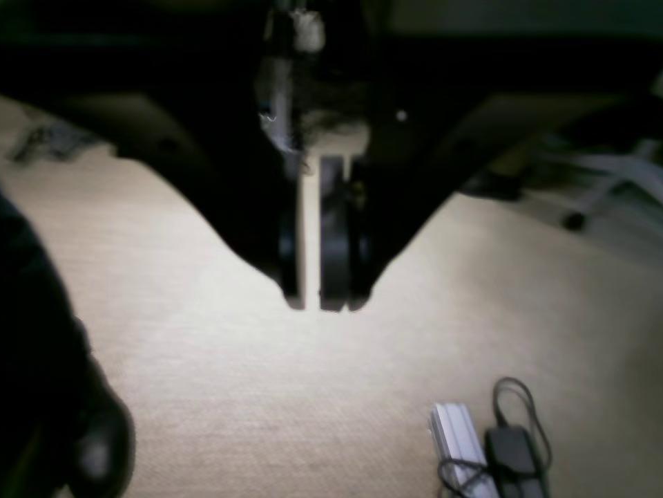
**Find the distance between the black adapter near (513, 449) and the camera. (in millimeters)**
773 millimeters

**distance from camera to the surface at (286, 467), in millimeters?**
700 millimeters

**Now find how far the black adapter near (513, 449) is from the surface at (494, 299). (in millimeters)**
469 millimeters

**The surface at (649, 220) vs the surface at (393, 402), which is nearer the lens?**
The surface at (393, 402)

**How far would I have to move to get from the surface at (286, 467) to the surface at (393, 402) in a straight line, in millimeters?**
273 millimeters

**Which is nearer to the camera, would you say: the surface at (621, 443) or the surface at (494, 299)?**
The surface at (621, 443)

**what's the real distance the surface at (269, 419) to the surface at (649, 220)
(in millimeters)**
1803 millimeters

